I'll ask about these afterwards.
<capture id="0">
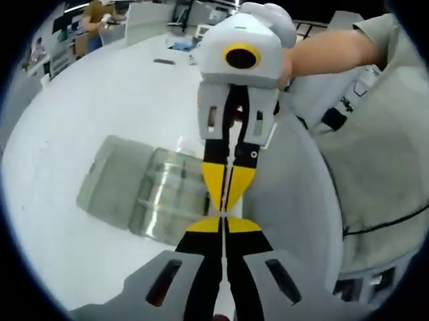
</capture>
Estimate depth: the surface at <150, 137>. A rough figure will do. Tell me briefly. It's 12 inches away.
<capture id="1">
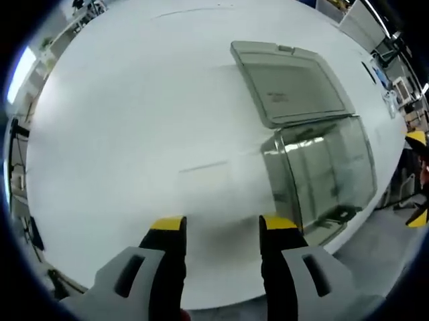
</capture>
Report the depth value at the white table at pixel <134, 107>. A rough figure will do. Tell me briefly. It's 6 inches away.
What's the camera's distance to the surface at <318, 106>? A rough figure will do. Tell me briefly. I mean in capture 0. I'd say 71 inches.
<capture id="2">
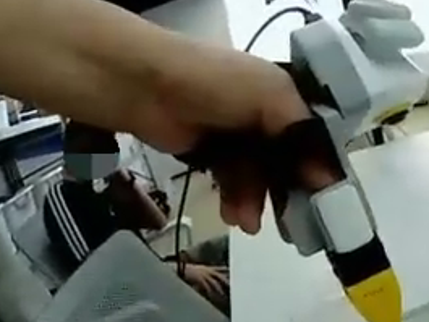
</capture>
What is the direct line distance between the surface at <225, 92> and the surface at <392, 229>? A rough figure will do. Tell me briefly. They're about 14 inches apart.
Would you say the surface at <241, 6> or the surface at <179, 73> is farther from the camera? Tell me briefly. The more distant is the surface at <241, 6>.
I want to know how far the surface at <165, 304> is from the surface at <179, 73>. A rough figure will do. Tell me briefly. roughly 10 inches
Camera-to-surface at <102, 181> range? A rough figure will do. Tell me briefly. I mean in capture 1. 5 inches from the camera.
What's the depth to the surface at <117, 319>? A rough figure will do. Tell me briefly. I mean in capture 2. Roughly 11 inches from the viewpoint.
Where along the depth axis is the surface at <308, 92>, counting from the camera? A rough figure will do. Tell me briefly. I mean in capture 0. Somewhere near 78 inches.
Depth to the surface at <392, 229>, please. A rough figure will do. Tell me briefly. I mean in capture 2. 16 inches or so.
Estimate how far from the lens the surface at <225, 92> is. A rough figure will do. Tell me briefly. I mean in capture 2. Close to 7 inches.
